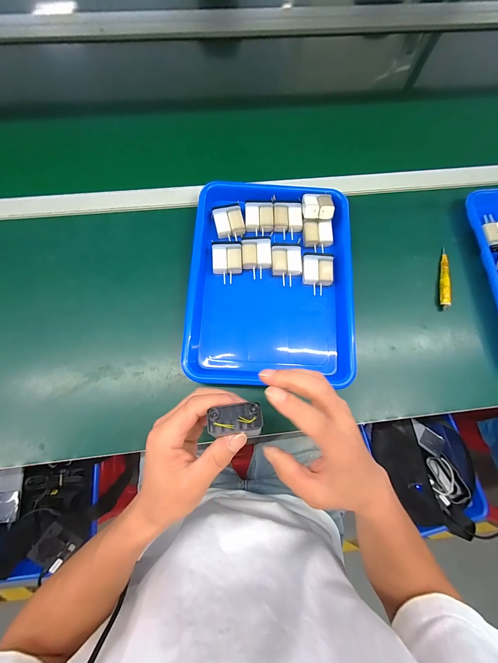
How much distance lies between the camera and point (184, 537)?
336 millimetres

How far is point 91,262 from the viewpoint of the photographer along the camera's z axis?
44.4 centimetres

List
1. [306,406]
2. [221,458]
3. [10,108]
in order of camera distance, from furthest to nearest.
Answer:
[10,108]
[221,458]
[306,406]

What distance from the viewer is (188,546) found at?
0.323 meters

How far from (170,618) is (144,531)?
0.080m

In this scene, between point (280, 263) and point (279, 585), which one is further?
point (280, 263)

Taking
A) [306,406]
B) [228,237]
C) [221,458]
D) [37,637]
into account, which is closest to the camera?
[306,406]

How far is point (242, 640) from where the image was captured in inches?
9.32

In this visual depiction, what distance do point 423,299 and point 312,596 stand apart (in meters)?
0.442

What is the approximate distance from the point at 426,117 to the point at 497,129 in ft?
0.736

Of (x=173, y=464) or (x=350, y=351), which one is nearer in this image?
(x=173, y=464)

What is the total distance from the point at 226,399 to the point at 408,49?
179.7 centimetres

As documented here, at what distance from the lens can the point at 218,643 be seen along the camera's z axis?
232 mm

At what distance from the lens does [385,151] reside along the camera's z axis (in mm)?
1068

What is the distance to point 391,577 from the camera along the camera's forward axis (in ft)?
0.979

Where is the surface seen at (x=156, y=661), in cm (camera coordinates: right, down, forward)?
(-7.2, 25.9, 20.6)

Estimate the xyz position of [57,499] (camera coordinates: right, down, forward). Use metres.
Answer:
(-0.413, 0.364, 0.569)

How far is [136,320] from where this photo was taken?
1.376 feet

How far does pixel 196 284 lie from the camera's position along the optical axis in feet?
1.308

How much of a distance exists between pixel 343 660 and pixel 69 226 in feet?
2.128

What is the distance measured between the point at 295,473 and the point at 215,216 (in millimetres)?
382

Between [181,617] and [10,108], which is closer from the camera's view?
[181,617]

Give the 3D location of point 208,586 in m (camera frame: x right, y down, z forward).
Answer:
(-0.043, 0.274, 0.282)
